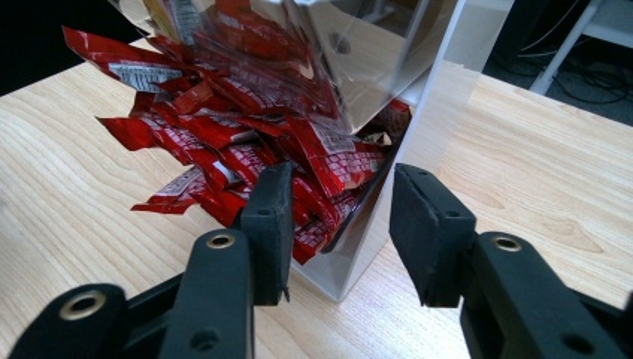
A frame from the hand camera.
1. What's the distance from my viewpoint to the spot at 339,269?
Approx. 18.5 cm.
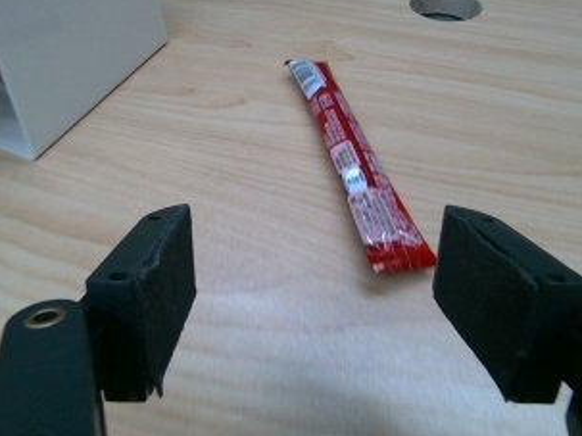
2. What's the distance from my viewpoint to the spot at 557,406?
Approx. 12.9 cm.
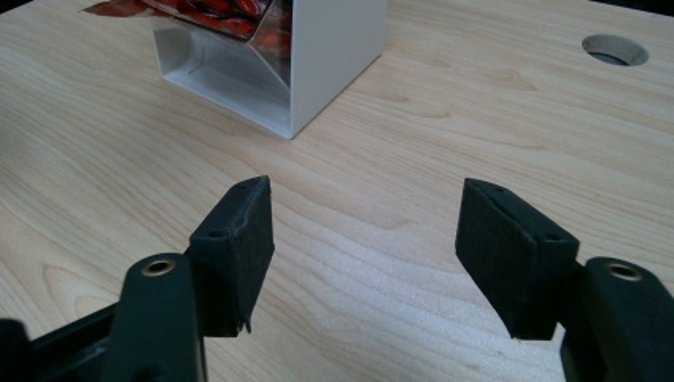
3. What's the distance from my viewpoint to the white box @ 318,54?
Approx. 21.6 cm.
